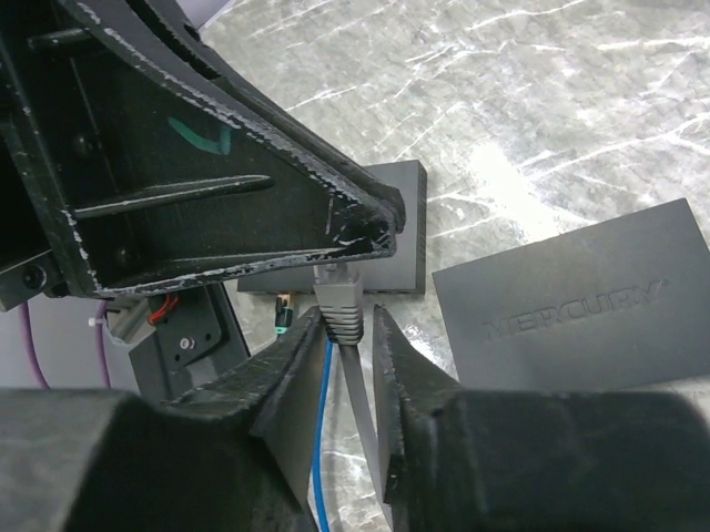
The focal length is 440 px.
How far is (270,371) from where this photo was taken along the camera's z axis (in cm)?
8.9

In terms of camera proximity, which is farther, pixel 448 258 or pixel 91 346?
pixel 91 346

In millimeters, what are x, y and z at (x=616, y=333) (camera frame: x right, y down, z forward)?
(149, 41, 256)

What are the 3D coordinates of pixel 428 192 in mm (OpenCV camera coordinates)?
(52, -57, 347)

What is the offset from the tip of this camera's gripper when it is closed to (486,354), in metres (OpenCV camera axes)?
(0.085, 0.040, 0.134)

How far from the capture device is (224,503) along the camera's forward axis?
0.198 ft

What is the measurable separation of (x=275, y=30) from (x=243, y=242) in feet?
1.34

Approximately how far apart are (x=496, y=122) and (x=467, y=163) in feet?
0.12

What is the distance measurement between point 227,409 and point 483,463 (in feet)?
0.14

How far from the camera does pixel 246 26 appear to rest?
0.47 meters

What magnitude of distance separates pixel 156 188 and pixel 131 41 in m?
0.04

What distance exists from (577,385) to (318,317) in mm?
197

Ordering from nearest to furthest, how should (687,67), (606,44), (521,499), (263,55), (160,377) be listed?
(521,499), (687,67), (606,44), (160,377), (263,55)

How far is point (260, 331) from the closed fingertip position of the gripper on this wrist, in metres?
0.26

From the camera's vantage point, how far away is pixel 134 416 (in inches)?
1.53

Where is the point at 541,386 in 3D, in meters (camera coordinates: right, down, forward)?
(0.109, 0.075, 0.266)

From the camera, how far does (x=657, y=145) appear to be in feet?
0.95

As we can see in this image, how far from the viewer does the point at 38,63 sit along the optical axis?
0.324 feet

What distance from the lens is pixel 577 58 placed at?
0.32 meters

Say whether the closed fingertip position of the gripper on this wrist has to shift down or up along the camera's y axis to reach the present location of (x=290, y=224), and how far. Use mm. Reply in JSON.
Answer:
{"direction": "up", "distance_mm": 29}

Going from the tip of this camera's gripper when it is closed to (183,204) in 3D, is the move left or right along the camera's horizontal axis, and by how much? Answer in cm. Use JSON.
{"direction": "left", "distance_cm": 4.3}

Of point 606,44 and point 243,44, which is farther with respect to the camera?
point 243,44

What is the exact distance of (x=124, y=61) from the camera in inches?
4.09

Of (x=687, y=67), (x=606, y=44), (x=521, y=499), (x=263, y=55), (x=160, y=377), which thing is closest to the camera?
(x=521, y=499)

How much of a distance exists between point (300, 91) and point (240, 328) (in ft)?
0.76

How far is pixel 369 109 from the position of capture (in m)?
0.38

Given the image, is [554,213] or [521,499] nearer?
[521,499]
